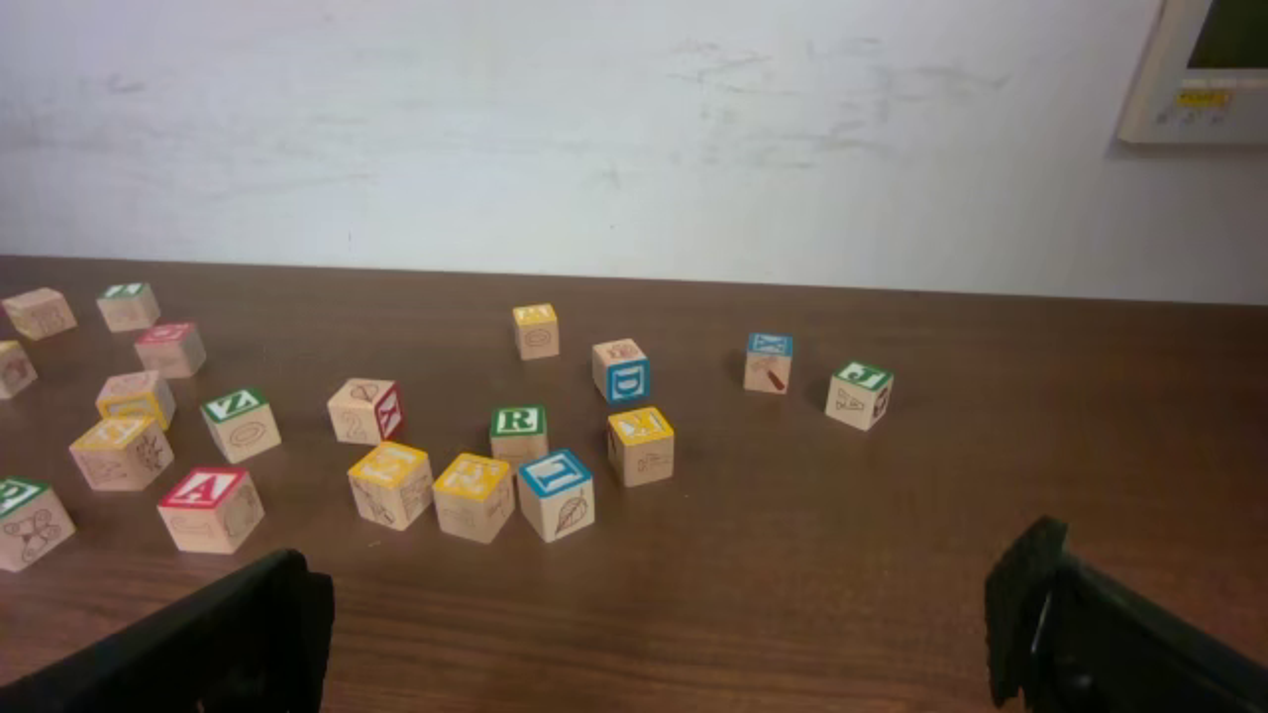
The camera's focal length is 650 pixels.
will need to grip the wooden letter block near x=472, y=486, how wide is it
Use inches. Approximately 1.7 in.
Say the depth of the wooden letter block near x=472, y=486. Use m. Around 0.327 m.
